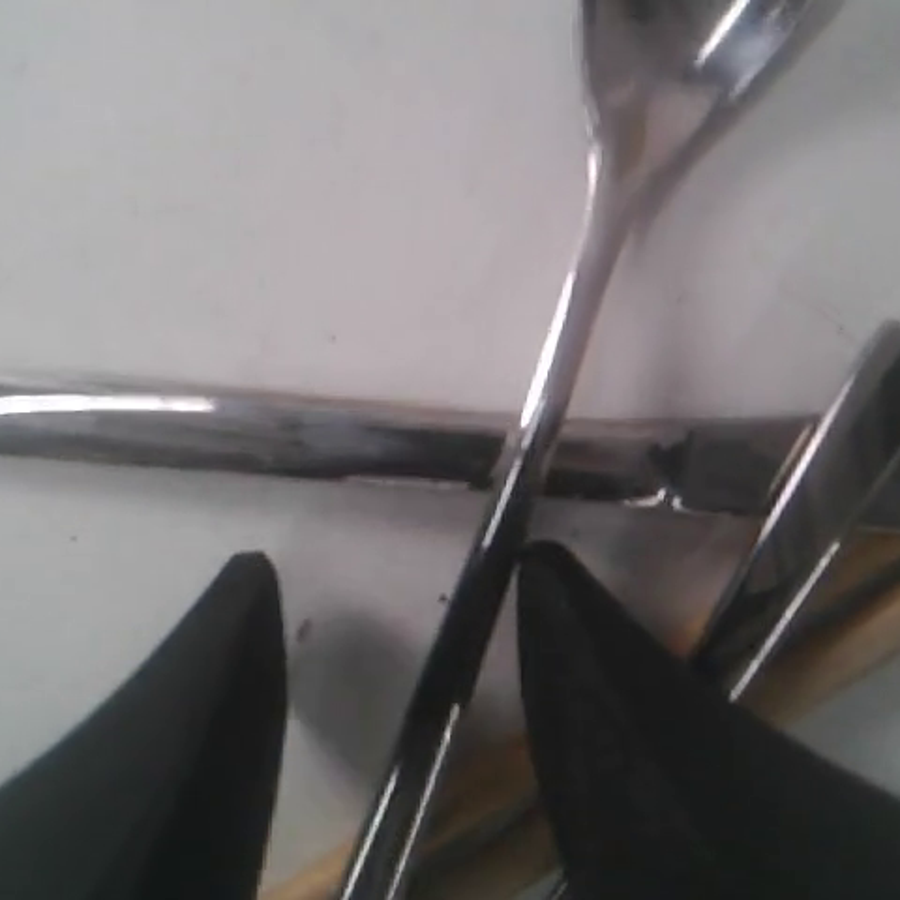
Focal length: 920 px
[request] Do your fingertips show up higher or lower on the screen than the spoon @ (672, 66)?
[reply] The fingertips are lower in the picture.
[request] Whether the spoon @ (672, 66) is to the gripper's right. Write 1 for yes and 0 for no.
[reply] 1
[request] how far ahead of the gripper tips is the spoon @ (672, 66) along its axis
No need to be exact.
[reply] Estimated 0.03 metres.
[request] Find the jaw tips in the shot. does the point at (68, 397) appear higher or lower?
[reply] In the shot, the point at (68, 397) appears higher than the jaw tips.
